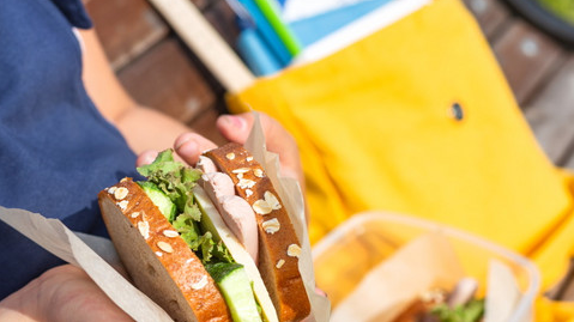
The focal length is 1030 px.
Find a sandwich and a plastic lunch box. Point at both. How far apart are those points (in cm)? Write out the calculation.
Sandwich: pixel (211, 247), depth ≈ 43.9 cm
Plastic lunch box: pixel (469, 248), depth ≈ 71.6 cm
Difference in the image plane ≈ 16.2 cm
Depth difference = 71.6 − 43.9 = 27.7 cm
Distance = √(difference in the image plane² + depth difference²) = √(16.2² + 27.7²) = 32.1 cm
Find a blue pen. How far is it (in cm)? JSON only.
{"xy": [248, 6], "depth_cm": 71.5}
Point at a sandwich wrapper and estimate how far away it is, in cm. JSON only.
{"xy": [157, 319], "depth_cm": 42.7}
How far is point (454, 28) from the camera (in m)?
0.748
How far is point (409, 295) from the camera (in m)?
0.720
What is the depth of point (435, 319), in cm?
67.7
